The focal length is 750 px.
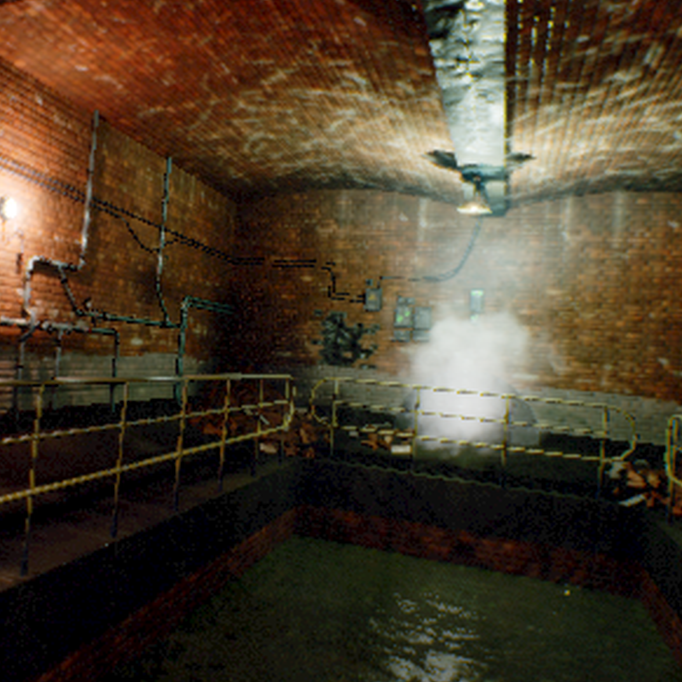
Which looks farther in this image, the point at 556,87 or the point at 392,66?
the point at 556,87

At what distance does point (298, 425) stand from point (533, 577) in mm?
4388

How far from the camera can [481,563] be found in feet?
37.3

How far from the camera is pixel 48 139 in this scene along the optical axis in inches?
323

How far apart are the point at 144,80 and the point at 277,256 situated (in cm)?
624

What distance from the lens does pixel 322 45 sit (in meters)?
7.41

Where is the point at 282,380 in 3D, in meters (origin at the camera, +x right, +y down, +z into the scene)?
(-1.22, 0.75, 14.36)

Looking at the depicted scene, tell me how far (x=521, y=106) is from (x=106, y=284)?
553 centimetres

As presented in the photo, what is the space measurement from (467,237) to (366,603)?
21.1 feet

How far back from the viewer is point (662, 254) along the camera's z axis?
1324 cm

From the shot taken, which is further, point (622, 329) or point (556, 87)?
point (622, 329)

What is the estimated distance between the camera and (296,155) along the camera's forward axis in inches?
471

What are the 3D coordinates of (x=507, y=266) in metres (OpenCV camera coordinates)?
(2.72, -1.32, 13.67)

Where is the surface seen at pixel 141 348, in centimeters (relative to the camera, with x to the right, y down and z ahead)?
(-307, 10, 1104)

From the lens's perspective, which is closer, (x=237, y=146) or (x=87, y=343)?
(x=87, y=343)

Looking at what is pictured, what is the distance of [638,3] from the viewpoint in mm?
6423

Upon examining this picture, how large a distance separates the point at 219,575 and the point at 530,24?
644cm

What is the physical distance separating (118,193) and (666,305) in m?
8.90

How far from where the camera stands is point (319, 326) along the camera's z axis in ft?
46.8

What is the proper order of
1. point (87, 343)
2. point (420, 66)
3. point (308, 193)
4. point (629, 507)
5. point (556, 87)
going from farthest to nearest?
point (308, 193) > point (629, 507) > point (87, 343) > point (556, 87) > point (420, 66)

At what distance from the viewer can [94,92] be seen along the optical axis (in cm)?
853

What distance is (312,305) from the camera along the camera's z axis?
14.3 meters

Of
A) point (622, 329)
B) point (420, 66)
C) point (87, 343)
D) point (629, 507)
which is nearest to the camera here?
point (420, 66)
